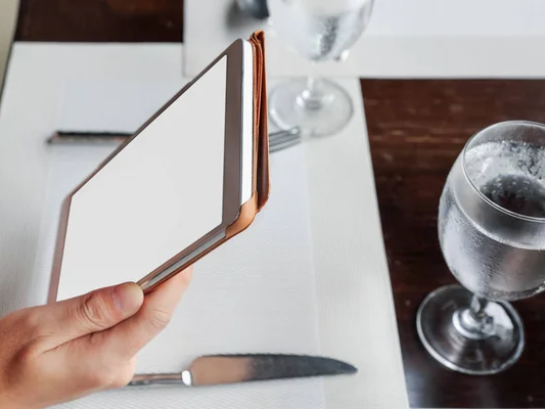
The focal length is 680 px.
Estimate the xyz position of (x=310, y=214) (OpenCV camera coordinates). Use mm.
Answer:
(28, 7, 503)

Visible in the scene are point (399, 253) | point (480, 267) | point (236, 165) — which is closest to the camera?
point (236, 165)

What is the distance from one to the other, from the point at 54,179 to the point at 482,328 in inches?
13.0

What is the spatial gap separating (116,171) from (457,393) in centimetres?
26

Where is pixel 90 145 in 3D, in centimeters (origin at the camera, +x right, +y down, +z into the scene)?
(-14, -5, 53)

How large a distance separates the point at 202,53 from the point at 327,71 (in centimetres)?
11

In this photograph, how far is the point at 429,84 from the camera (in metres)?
0.59

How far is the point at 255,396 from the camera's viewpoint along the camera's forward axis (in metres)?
0.41

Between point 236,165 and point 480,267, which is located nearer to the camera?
point 236,165

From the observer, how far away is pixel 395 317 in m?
0.46

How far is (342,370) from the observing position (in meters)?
0.42

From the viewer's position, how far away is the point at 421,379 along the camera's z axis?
1.41 feet

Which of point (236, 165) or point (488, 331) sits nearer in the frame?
point (236, 165)

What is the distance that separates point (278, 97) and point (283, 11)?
0.09 metres

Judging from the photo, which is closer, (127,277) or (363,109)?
(127,277)

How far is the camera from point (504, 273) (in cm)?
38

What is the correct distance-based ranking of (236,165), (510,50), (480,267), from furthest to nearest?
(510,50) → (480,267) → (236,165)

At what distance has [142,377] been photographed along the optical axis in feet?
1.37

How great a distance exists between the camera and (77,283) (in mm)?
413

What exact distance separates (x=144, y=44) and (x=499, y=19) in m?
0.34

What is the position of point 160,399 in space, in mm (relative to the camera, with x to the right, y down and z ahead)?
(-68, 118, 410)

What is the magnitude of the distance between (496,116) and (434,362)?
0.23 metres

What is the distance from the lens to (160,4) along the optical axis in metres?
0.65
